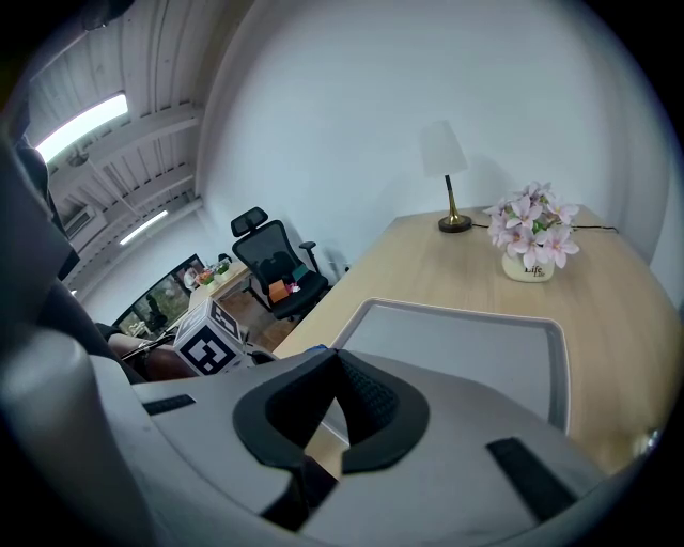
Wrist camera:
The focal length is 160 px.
Out of the surface at [299, 188] and the surface at [239, 341], the one further from the camera is the surface at [299, 188].
The surface at [212, 176] appears at a camera distance of 220.3 centimeters.
The camera is separated from the surface at [459, 248] by 43.3 centimeters.
The surface at [354, 135] sits 74.9 centimeters from the camera.
A string stretched from the surface at [299, 188] to the surface at [366, 151] would measure 64.7 centimeters.
From the viewpoint of this photo, the surface at [366, 151] is 77.3 centimeters away.
The scene depth at the surface at [393, 202] is 86.0 centimeters.
